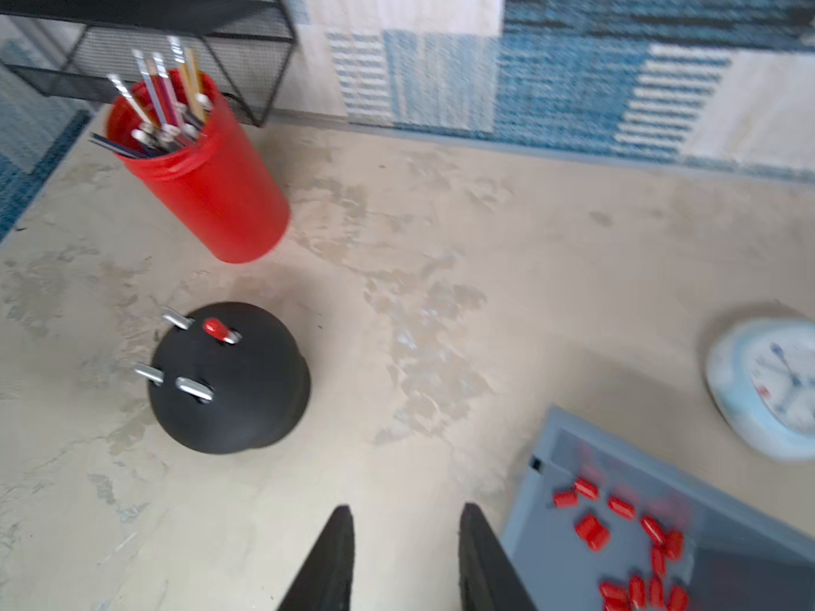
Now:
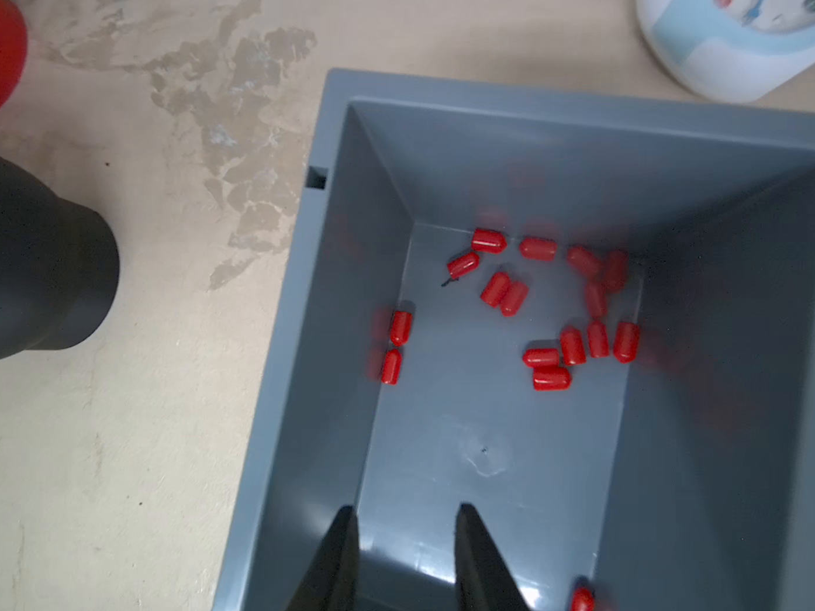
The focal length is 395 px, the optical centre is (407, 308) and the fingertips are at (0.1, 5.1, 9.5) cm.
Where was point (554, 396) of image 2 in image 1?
out of view
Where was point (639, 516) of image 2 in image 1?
out of view
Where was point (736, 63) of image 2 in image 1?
[768, 437]
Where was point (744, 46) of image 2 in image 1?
[774, 430]
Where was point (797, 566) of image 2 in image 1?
out of view
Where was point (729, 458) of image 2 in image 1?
out of view
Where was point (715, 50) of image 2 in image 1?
[755, 423]
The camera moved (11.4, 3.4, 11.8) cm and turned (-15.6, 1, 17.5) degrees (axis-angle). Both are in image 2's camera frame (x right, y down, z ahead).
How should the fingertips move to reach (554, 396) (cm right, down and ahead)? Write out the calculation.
Same point in image 1: out of view, so can't triangulate
Estimated depth ≈ 21.8 cm
Right of the camera ≈ 8.1 cm
Down from the camera ≈ 4.5 cm
From the fingertips = (right, down, depth) - fingertips = (8.1, 4.5, 21.8) - (0.1, 5.1, 9.5) = (8.0, -0.6, 12.3) cm
Is that point where the fingertips would close? no
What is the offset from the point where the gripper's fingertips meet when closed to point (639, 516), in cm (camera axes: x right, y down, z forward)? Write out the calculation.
Same point in image 1: out of view, so can't triangulate
Estimated depth ≈ 17.0 cm
Right of the camera ≈ 10.0 cm
Down from the camera ≈ 8.4 cm
From the fingertips = (right, down, depth) - fingertips = (10.0, 8.4, 17.0) - (0.1, 5.1, 9.5) = (9.9, 3.3, 7.5) cm
Is that point where the fingertips would close? no
